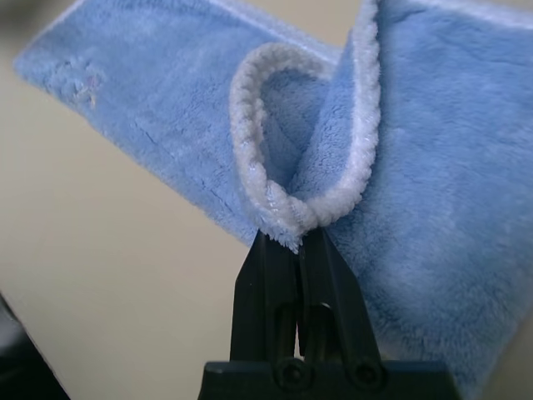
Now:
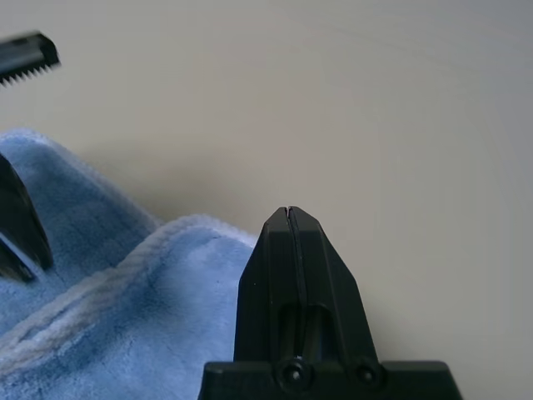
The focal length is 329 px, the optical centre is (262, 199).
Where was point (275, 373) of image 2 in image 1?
on the gripper
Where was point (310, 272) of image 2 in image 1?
on the gripper
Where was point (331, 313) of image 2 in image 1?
on the gripper
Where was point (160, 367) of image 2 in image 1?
[383, 198]
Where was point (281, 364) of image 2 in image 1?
on the gripper
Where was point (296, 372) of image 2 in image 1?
on the gripper
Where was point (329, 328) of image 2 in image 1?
on the gripper
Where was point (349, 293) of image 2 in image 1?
on the gripper
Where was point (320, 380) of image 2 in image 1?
on the gripper
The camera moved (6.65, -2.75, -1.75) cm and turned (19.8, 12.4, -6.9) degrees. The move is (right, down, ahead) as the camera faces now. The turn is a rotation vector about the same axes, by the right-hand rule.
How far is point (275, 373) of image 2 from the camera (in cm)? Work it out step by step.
Same point in image 1: it moves with the camera, so can't triangulate
Depth by eye ~ 6.2 cm
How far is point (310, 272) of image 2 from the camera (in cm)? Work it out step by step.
Same point in image 1: it moves with the camera, so can't triangulate
Depth by eye ~ 8.9 cm
